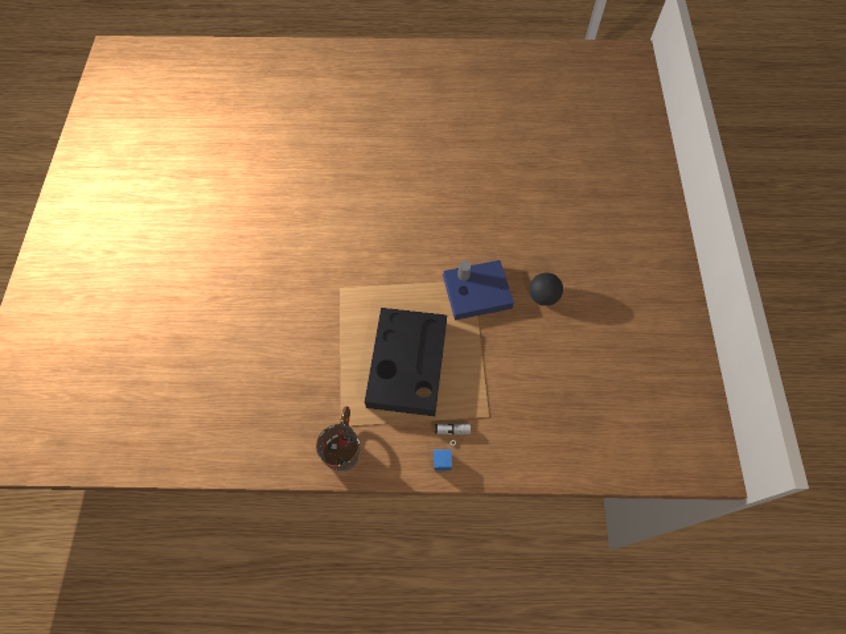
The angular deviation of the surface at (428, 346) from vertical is 89°.
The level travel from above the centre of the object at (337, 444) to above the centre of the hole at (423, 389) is 18.4 cm.
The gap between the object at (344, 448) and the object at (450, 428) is 13.7 cm.
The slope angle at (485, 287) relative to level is 0°.
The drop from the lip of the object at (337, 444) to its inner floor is 6.4 cm.
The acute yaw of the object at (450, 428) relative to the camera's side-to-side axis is 1°.
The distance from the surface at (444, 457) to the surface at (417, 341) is 22.4 cm.
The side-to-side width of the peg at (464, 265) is 2.4 cm.
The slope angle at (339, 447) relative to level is 1°.
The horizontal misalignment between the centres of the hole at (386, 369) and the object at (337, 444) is 16.8 cm.
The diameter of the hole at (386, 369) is 3.9 cm.
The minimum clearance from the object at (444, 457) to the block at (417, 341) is 6.9 cm.
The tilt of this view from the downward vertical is 26°.
